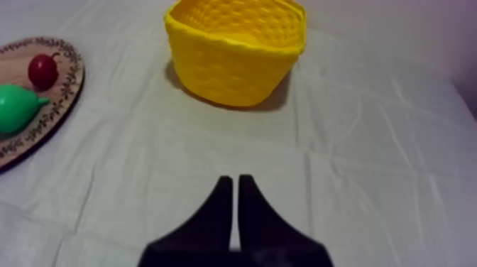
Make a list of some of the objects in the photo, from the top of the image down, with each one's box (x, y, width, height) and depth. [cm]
1. yellow basket: [165, 0, 141, 107], 29.5 cm
2. brown decorated plate: [0, 37, 84, 134], 34.9 cm
3. red toy cherry: [28, 53, 30, 38], 29.9 cm
4. green toy vegetable: [0, 85, 49, 49], 24.8 cm

